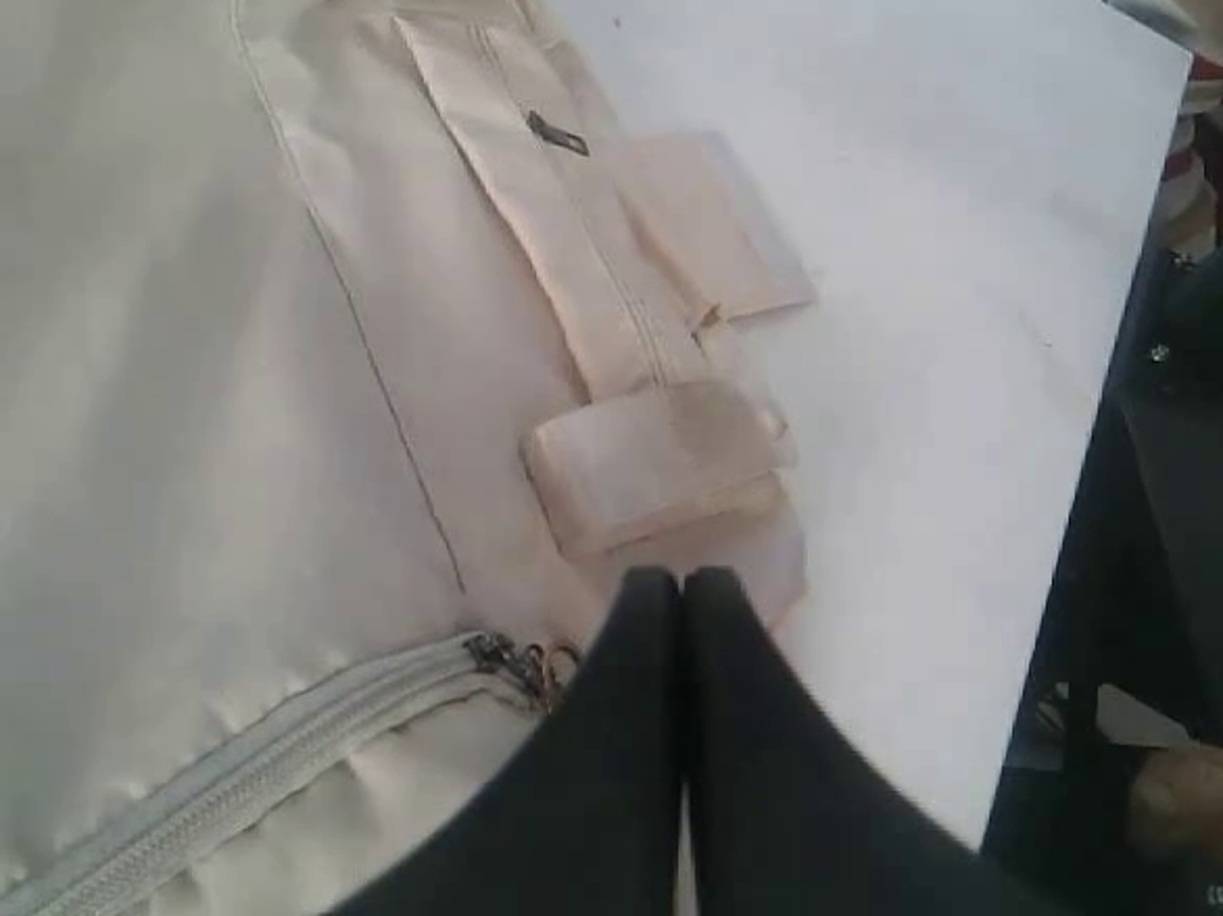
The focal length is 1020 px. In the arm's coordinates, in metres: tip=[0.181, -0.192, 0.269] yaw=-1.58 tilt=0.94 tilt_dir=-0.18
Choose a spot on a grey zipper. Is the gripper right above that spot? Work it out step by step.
Grey zipper: at (136, 848)
Going straight down, the gripper lands at: (482, 888)
Gap right in the image ≈ -0.095 m
Gap up in the image ≈ 0.002 m
Image right, in the arm's axes = (cos(yaw), sin(yaw)) = (cos(-1.58), sin(-1.58)) = (-0.009, -1.000)
Image up, in the arm's axes = (-sin(yaw), cos(yaw)) = (1.000, -0.009)
Move = gap right × image right + gap up × image up = -0.095 × (-0.009, -1.000) + 0.002 × (1.000, -0.009) = (0.003, 0.095) m
New position = tip + move = (0.181, -0.192) + (0.003, 0.095) = (0.184, -0.097) m
Length of the move = √(0.003² + 0.095²) = 0.095 m
Lined up (within 0.02 m)? 0.095 ≥ 0.02, so no
